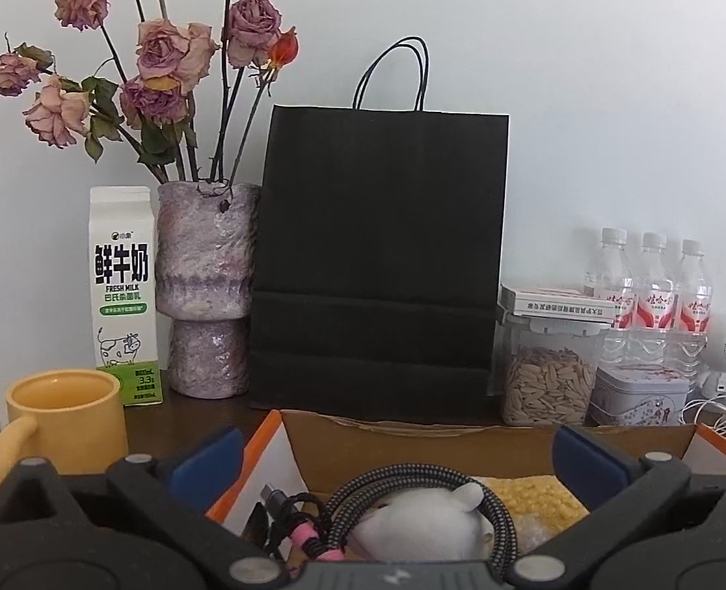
<question>From the camera's point of view, which is nearer: point (369, 336) or point (190, 552)?</question>
<answer>point (190, 552)</answer>
<question>What depth would a depth sensor at the camera report for point (332, 315) in centimeters? Round it.</question>
<answer>50 centimetres</answer>
<question>So is point (665, 415) further from the camera than 59 centimetres, would you say?</question>
<answer>no</answer>
<question>Estimate depth: point (319, 146). (in centimeters) Round it.</question>
<answer>49 centimetres</answer>
<question>If I'm looking through this camera, how far away is point (171, 100) in centimeters? Round it.</question>
<answer>41 centimetres</answer>
